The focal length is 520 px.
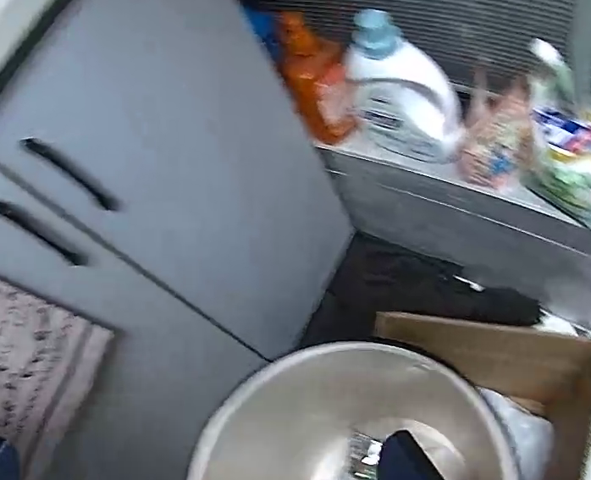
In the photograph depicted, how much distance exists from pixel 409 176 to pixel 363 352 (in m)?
0.512

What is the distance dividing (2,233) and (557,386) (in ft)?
2.495

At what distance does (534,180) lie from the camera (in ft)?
2.249

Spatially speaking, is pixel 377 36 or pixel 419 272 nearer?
pixel 377 36

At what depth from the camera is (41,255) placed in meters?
0.452

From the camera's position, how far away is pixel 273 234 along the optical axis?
82.1cm

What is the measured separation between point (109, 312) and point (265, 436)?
245 millimetres

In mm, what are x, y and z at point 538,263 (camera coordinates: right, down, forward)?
(431, 31, 847)

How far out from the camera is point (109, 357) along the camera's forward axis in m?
0.575

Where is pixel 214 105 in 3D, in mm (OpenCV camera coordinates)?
(-93, -163, 611)

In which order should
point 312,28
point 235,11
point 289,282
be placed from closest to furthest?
point 235,11
point 312,28
point 289,282

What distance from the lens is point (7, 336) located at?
0.413m

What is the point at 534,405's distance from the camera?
2.721 feet

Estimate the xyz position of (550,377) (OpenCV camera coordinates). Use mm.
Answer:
(387, 189, 689)

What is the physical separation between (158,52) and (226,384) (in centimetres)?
55.6

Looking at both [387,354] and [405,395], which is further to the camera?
[405,395]

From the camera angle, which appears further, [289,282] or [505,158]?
[289,282]

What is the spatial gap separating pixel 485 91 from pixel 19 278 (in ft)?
1.990

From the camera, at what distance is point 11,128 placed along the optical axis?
387 millimetres

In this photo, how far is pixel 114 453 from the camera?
634 millimetres

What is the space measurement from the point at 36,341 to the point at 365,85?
0.536 metres

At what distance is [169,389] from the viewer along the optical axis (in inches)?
27.65

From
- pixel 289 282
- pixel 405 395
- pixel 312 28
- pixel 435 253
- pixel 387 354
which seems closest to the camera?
pixel 387 354
